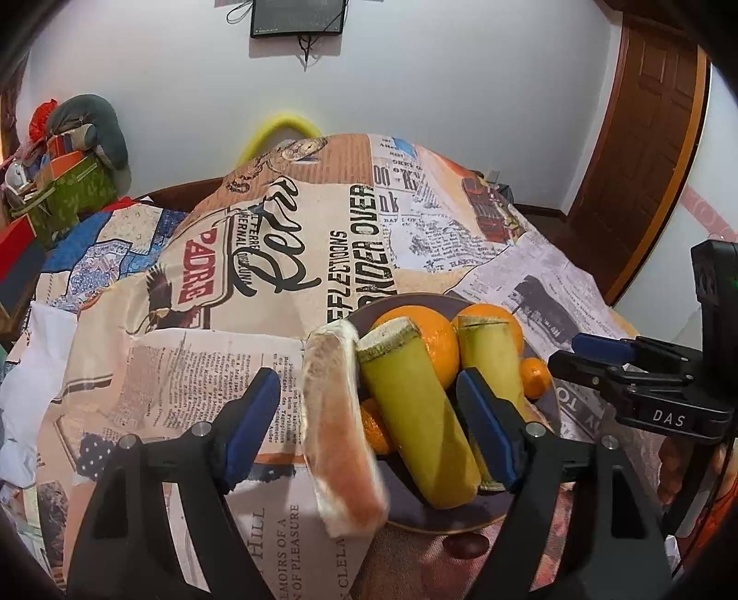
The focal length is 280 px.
Q: Along the viewing direction, how far away is the spot at (447,121) (inches)?
A: 51.2 in
Q: Along the viewing direction, how far away is the spot at (424,489) (inches)?
A: 5.0 in
Q: Along the viewing direction, how far away is the spot at (275,224) (inches)?
A: 14.7 in
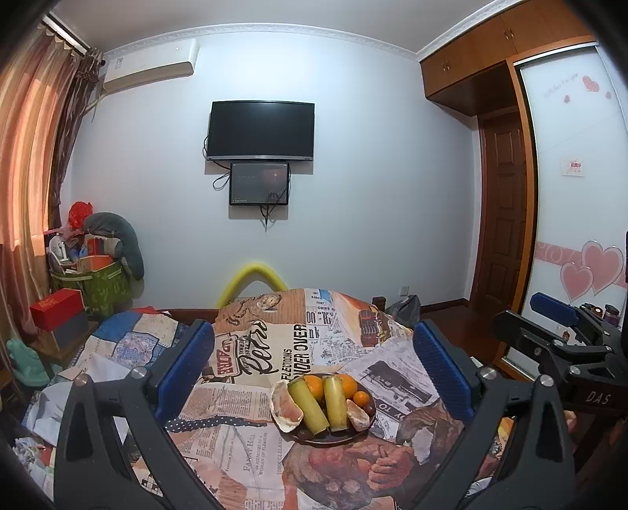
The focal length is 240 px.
Q: Along the viewing direction, how far away is the spot at (128,352) (inches)?
A: 26.7 in
Q: Along the viewing direction, how far away is the spot at (288,93) (inches)?
A: 59.6 in
Q: Along the viewing direction, how far away is the spot at (230,328) (inches)?
A: 30.7 in
